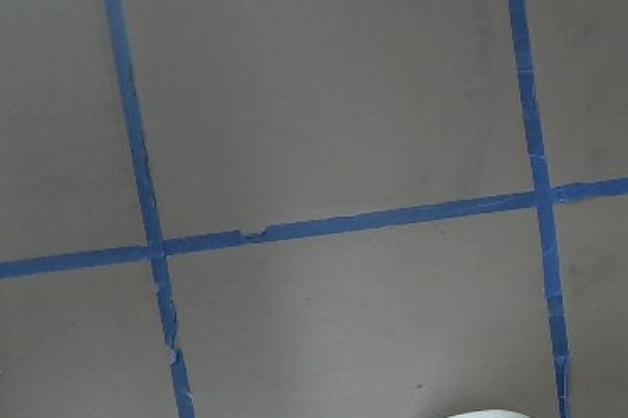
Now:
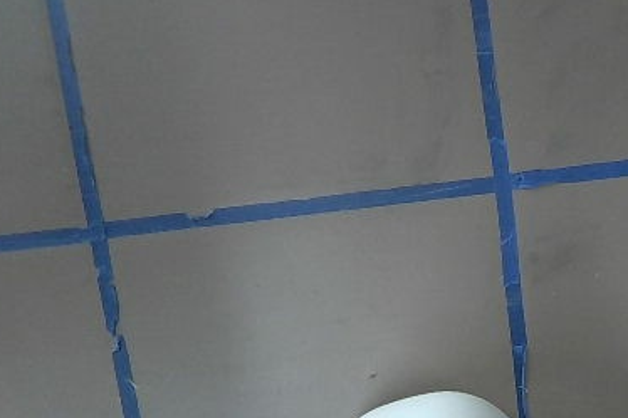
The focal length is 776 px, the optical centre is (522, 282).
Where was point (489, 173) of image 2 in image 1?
[530, 188]
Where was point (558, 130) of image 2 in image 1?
[597, 144]
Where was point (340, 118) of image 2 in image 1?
[386, 137]
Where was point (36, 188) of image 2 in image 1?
[99, 209]
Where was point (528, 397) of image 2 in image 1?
[570, 406]
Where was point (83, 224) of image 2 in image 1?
[143, 242]
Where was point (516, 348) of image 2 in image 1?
[558, 358]
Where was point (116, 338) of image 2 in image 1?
[174, 351]
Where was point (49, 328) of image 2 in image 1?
[111, 342]
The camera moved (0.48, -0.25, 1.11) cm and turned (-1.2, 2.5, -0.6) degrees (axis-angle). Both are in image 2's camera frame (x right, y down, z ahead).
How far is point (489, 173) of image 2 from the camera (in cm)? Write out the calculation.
In image 1: (530, 188)
Lens distortion: small
Corrected for the turn = (530, 188) rotated by (1.2, -2.5, 0.6) degrees = (497, 171)
Parallax in x = 497 - 489 = 8 px, too small to triangulate
Depth by eye ~ 46.6 cm
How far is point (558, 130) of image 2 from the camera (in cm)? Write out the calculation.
In image 1: (597, 144)
Lens distortion: small
Corrected for the turn = (597, 144) rotated by (1.2, -2.5, 0.6) degrees = (565, 128)
Parallax in x = 565 - 558 = 7 px, too small to triangulate
Depth by eye ~ 46.3 cm
